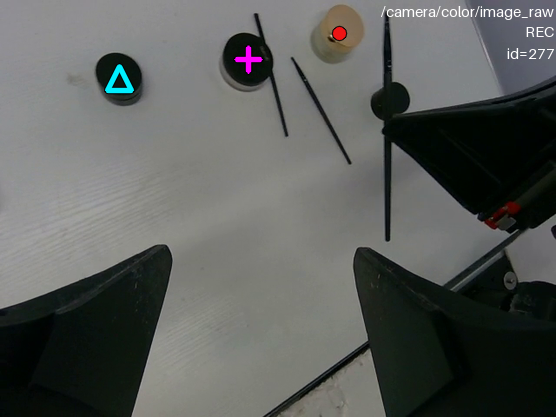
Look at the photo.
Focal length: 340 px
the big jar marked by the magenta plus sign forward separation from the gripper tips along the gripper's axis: 12.2 inches
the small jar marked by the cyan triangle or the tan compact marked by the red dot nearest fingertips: The small jar
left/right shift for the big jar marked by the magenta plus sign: Left: 1.1 inches
